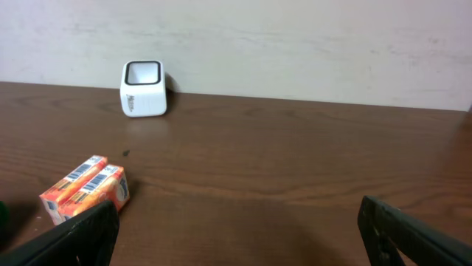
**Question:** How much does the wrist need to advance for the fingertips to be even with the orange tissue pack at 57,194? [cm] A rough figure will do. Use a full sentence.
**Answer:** The fingertips would come level with the orange tissue pack at 57,194 after a forward move of 12 centimetres.

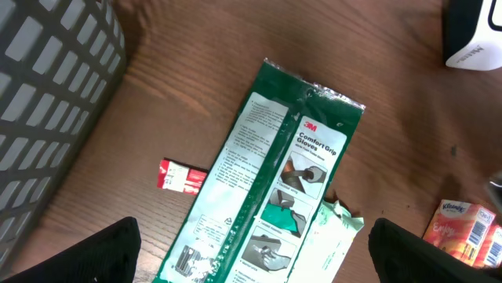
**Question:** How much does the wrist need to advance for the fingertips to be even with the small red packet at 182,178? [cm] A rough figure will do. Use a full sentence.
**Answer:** The fingertips would come level with the small red packet at 182,178 after a forward move of 18 centimetres.

